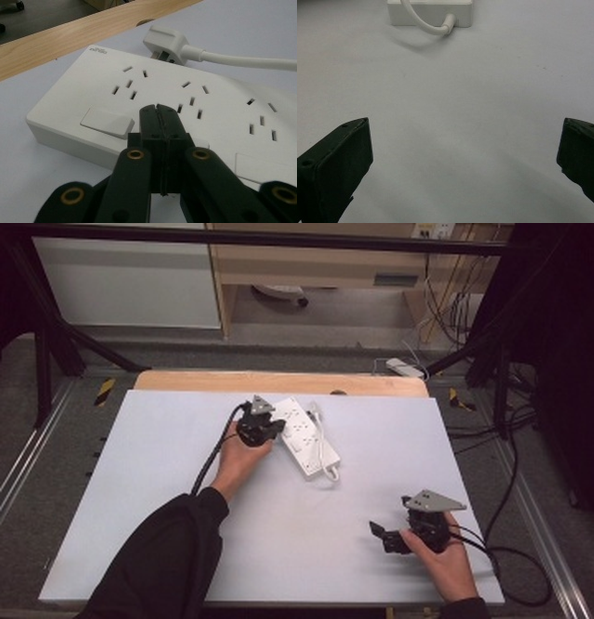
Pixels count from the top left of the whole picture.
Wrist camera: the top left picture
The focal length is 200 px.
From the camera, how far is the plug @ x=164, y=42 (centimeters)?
about 16.3 cm
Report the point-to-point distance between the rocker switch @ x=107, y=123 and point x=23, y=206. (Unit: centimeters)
about 6.6 cm
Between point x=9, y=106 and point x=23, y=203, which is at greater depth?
point x=9, y=106
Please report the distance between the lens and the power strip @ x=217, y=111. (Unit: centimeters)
about 13.0 cm
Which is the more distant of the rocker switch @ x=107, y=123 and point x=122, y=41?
point x=122, y=41
